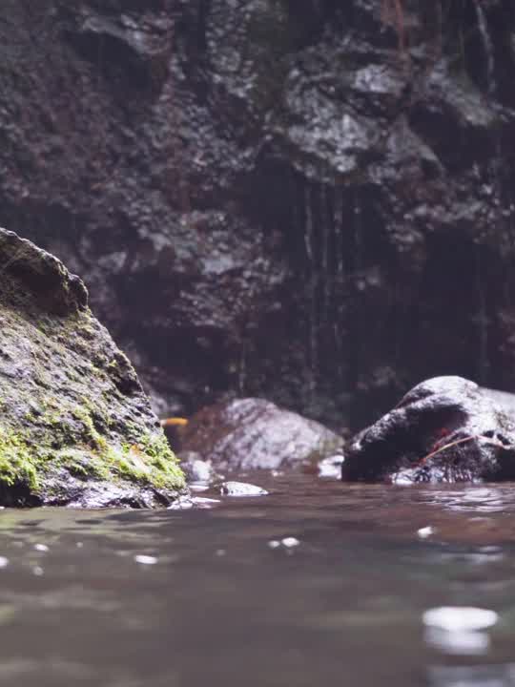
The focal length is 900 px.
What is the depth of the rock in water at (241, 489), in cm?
484.0
